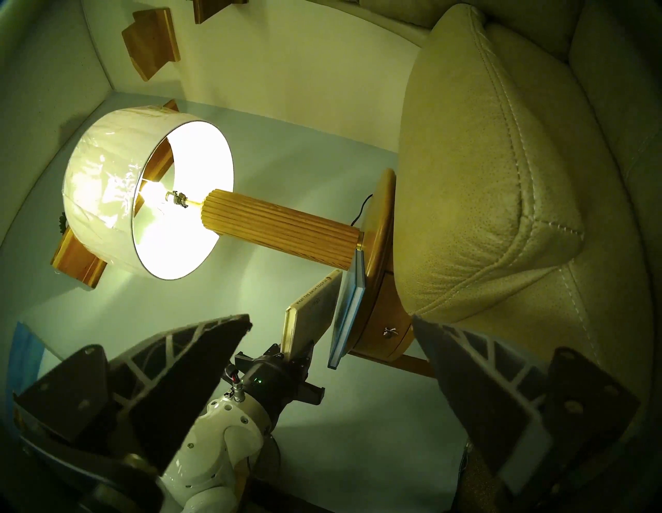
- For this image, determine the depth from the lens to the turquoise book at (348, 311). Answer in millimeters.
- roughly 388 mm
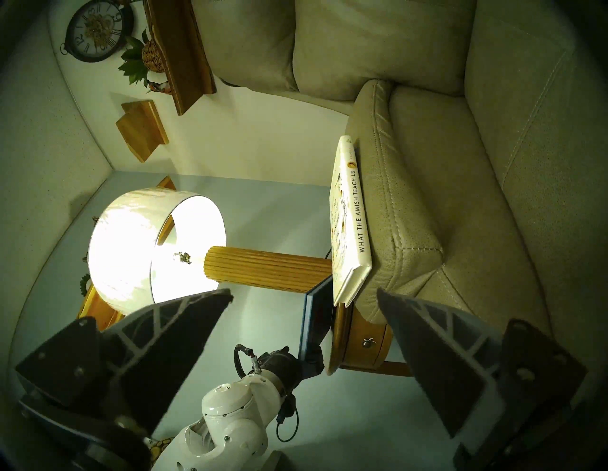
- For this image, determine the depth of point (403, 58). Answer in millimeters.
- roughly 377 mm
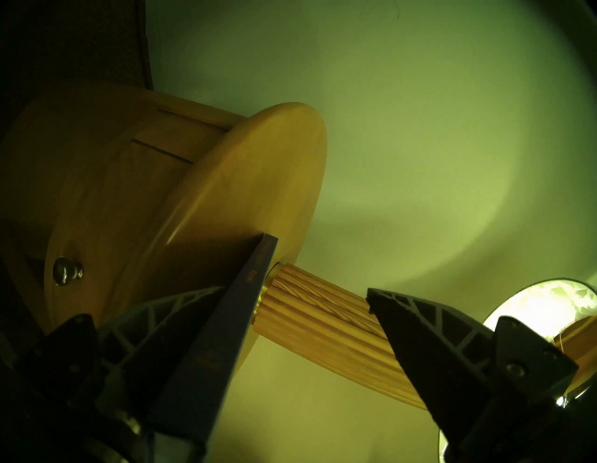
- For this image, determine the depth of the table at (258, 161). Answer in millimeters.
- roughly 161 mm
